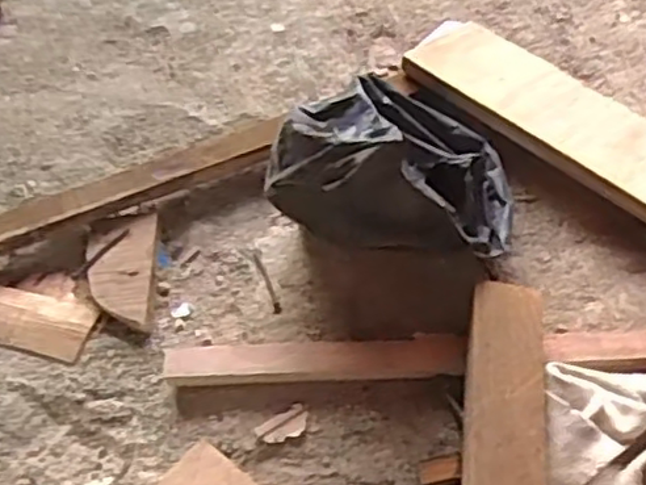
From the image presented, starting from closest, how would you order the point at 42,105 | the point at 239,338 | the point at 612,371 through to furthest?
the point at 612,371
the point at 239,338
the point at 42,105

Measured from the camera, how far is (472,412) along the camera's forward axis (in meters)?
0.527

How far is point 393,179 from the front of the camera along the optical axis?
54.5 centimetres

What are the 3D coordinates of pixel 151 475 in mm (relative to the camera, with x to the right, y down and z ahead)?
(-121, 165, 576)

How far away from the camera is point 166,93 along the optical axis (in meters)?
0.797

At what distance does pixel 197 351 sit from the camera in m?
0.607

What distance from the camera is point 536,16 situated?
0.831 m

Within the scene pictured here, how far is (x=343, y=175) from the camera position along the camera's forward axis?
20.66 inches

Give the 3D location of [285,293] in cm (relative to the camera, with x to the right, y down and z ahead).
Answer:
(-3.0, 4.2, 65.0)

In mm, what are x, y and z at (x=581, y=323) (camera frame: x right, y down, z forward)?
(204, 64, 612)

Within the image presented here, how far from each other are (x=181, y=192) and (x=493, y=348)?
319 millimetres

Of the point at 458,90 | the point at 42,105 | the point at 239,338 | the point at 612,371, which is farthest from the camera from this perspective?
the point at 42,105

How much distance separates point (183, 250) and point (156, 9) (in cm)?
32.5

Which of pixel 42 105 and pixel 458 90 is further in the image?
pixel 42 105

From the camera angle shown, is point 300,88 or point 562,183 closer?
point 562,183

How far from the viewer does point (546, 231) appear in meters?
0.672

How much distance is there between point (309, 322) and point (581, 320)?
0.708 ft

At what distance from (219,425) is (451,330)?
0.621 feet

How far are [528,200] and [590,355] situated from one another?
0.168 m

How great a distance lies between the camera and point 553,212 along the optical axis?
677mm

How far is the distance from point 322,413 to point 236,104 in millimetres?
333

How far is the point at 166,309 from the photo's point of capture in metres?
0.657
